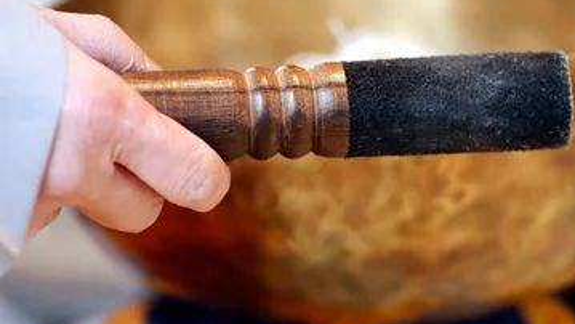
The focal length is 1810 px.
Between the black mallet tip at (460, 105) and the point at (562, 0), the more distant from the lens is the point at (562, 0).
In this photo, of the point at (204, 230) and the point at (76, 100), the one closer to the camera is the point at (76, 100).
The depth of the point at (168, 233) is 774 millimetres.
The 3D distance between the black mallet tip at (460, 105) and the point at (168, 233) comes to 169 millimetres.
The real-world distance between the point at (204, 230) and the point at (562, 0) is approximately 308 millimetres.
